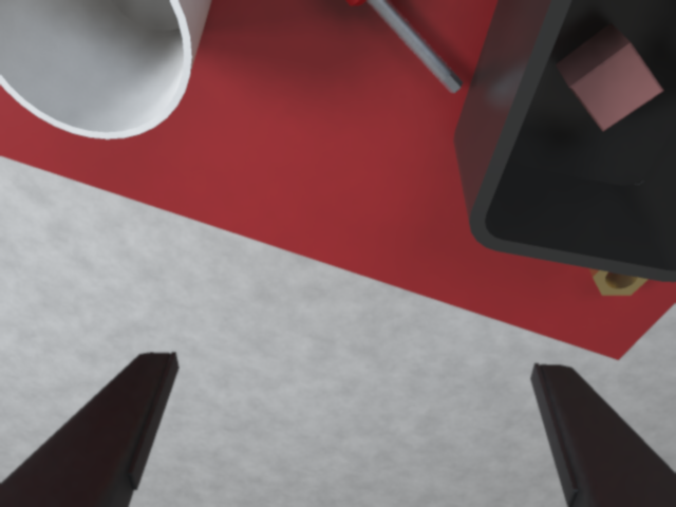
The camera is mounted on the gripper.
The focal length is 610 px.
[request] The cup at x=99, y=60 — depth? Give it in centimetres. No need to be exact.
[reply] 30 centimetres from the camera.
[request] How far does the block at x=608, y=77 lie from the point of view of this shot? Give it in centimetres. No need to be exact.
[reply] Close to 30 centimetres.
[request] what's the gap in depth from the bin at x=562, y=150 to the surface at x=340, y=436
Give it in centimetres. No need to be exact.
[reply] 133 centimetres farther.
